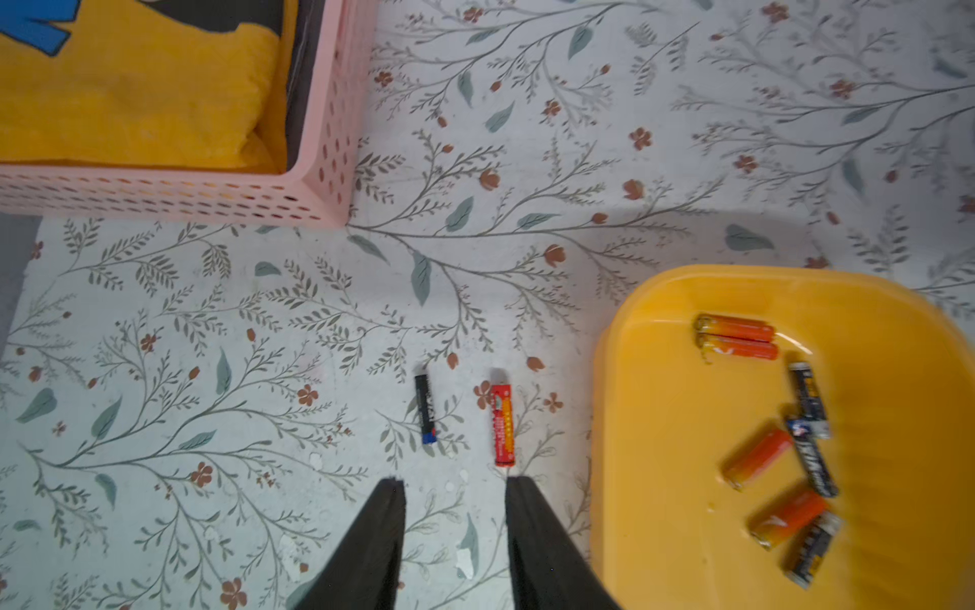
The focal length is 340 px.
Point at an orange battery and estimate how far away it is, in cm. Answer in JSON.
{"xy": [777, 526], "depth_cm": 19.7}
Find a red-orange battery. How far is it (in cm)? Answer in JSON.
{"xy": [729, 346], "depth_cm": 21.7}
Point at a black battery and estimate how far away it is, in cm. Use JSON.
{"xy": [800, 371], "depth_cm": 21.2}
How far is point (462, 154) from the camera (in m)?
0.271
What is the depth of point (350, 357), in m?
0.251
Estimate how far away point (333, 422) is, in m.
0.243
